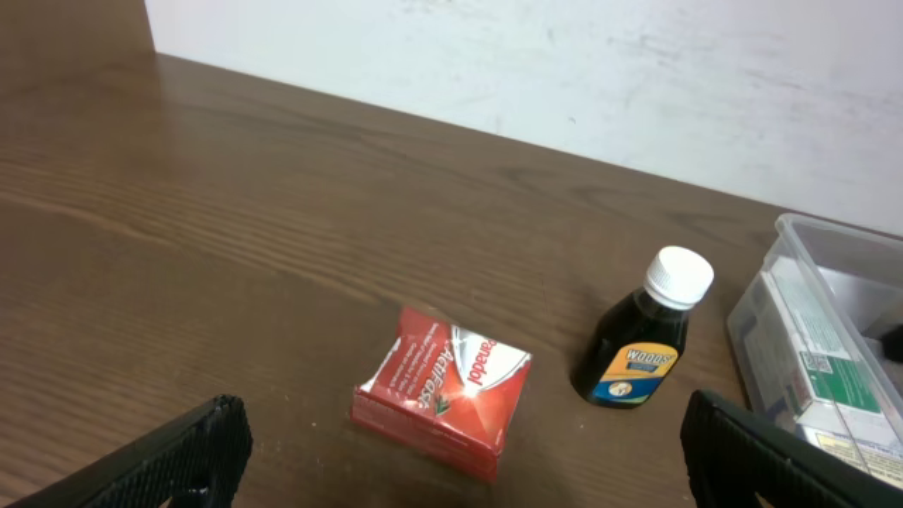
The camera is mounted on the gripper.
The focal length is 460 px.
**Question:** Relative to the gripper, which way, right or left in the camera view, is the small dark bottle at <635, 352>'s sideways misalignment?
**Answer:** right

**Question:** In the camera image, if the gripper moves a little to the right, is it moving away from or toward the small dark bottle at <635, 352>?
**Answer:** toward

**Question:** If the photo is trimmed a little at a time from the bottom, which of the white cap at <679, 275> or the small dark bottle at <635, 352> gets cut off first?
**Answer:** the small dark bottle

